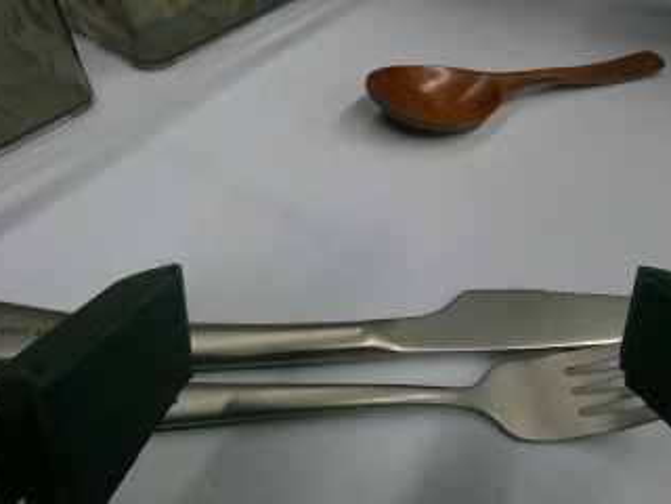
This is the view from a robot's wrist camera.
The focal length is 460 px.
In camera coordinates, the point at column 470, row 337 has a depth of 129 millimetres.
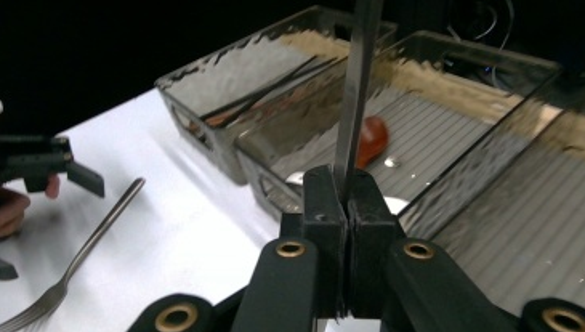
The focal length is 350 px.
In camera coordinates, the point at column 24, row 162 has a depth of 317 millimetres.
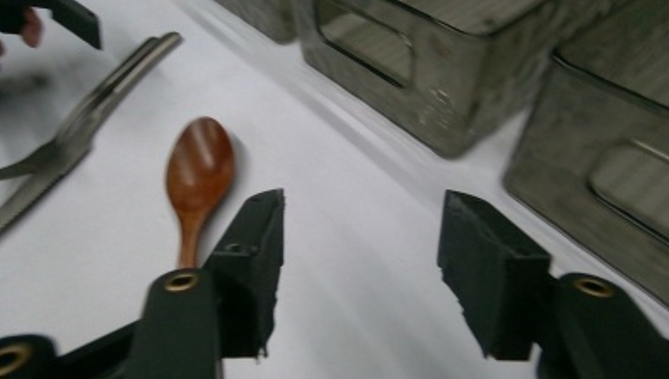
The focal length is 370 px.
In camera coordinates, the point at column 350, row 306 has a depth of 166 millimetres.
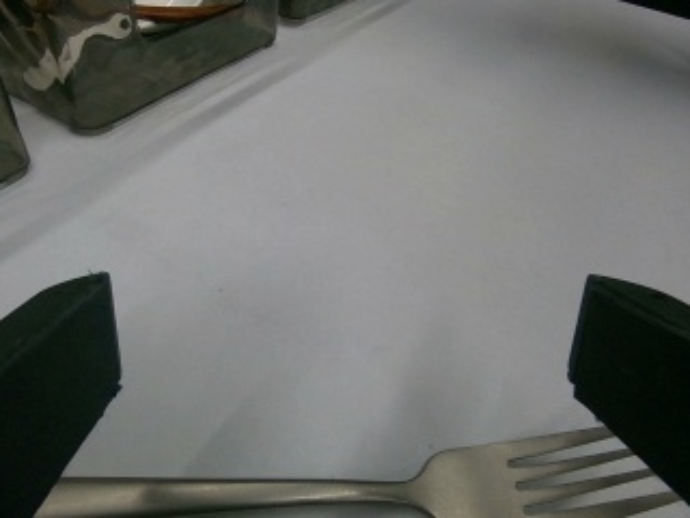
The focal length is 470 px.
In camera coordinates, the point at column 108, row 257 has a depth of 156 millimetres.
